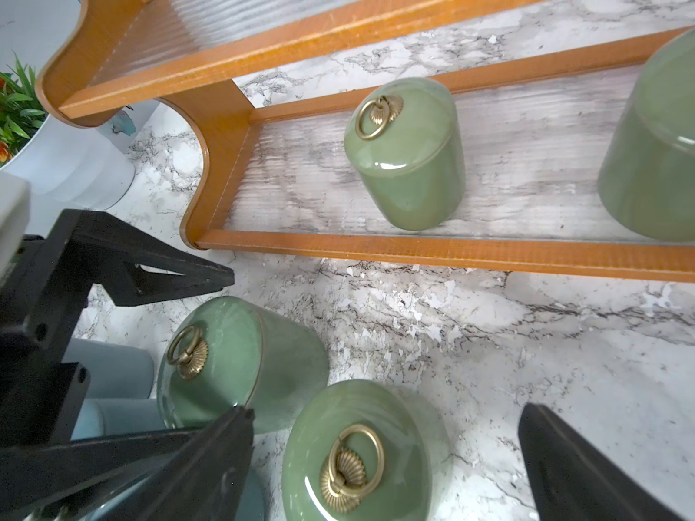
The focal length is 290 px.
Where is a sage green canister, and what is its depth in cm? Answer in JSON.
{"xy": [404, 150], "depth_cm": 16.9}
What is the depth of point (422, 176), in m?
0.177
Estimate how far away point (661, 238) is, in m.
0.170
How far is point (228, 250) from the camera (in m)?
0.331
